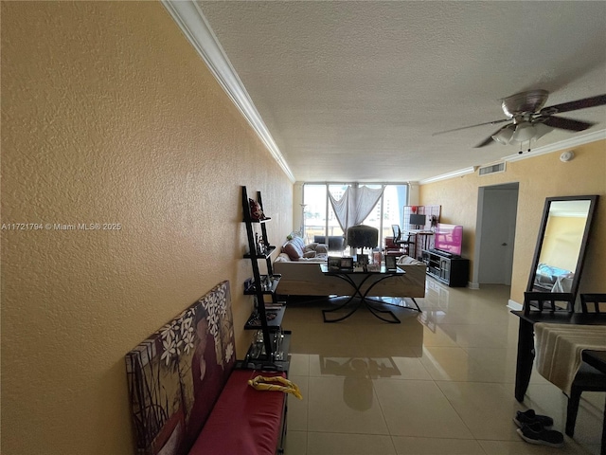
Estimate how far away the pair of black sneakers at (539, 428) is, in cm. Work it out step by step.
Edge pixels: (513, 418), (564, 441)
Actual span ≈ 37.9 cm
Span in pixels = √((564 − 513)² + (441 − 418)²) = 56 px
Focal length ≈ 250 px
Distance from the camera = focal length × actual span / span in pixels = 250 × 37.9 / 56 = 169.2 cm
